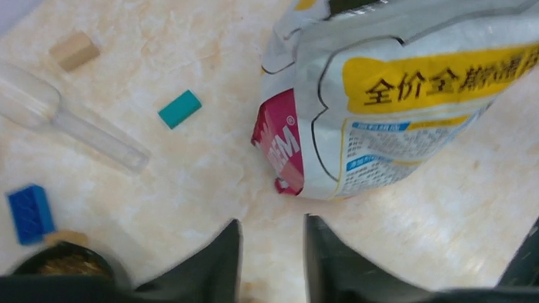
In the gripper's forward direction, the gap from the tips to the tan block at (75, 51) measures three hundred twenty-one millimetres.
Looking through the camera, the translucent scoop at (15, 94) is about three hundred eighty-five millimetres away.
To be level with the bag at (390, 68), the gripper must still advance sixty-six millimetres.
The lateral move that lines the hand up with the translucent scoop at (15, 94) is three hundred six millimetres to the left.
